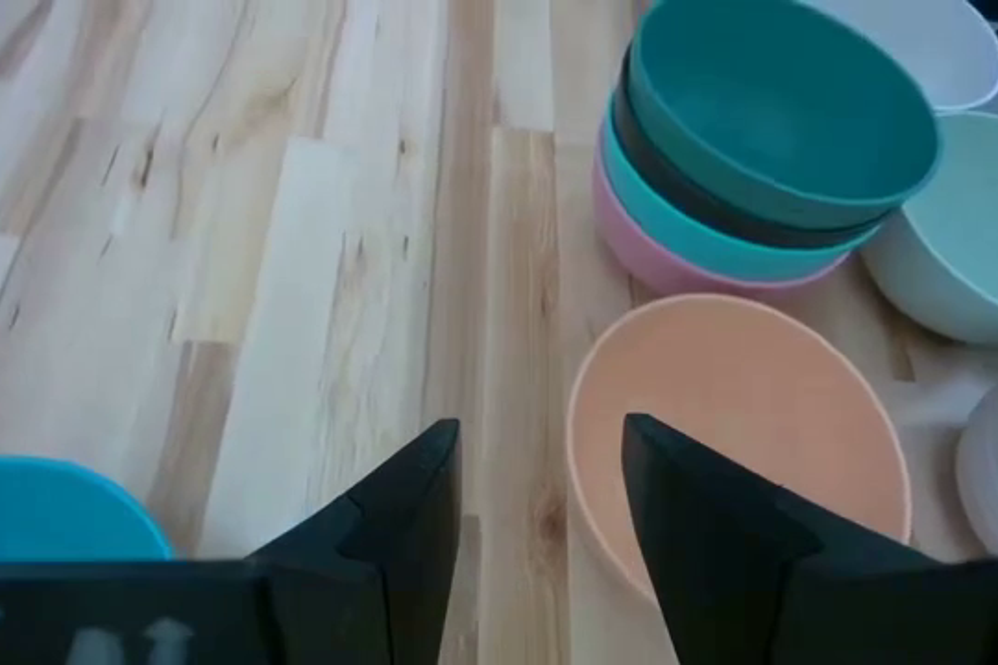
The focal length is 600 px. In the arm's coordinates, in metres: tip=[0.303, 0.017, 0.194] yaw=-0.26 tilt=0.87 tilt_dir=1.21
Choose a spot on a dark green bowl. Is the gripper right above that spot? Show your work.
Dark green bowl: pixel (780, 108)
Spot straight below the gripper: (459, 585)
Offset right in the image: about 0.178 m
Offset up in the image: about 0.249 m
Image right, in the arm's axes = (cos(yaw), sin(yaw)) = (cos(-0.26), sin(-0.26)) = (0.966, -0.257)
Image up, in the arm's axes = (-sin(yaw), cos(yaw)) = (0.257, 0.966)
Move = offset right * image right + offset up * image up = 0.178 * (0.966, -0.257) + 0.249 * (0.257, 0.966) = (0.236, 0.195) m
Goal = tip + move = (0.303, 0.017) + (0.236, 0.195) = (0.539, 0.212) m
Distance to move = sqrt(0.236^2 + 0.195^2) = 0.306 m
Lined up (within 0.02 m)? 0.306 >= 0.02, so no
